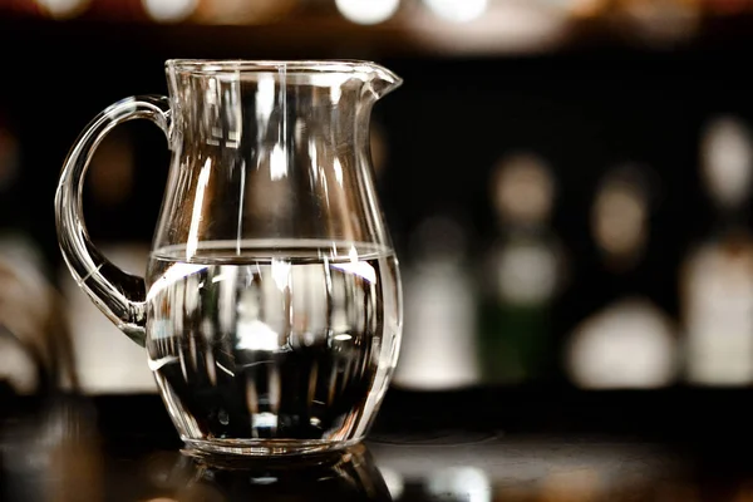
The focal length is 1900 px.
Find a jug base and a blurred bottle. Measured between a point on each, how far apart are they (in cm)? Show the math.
Jug base: at (265, 447), depth: about 91.0 cm
Blurred bottle: at (521, 276), depth: about 224.9 cm
Offset across the image: about 23.4 cm
Depth offset = 224.9 - 91.0 = 133.9 cm
Total distance = sqrt(offset across the image^2 + depth offset^2) = sqrt(23.4^2 + 133.9^2) = 135.9 cm
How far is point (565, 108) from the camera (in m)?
2.360
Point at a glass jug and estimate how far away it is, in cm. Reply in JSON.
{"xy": [255, 256], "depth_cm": 90.6}
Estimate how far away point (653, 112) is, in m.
2.345
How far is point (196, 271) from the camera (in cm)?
90.7
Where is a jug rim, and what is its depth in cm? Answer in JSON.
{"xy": [277, 67], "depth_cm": 91.9}
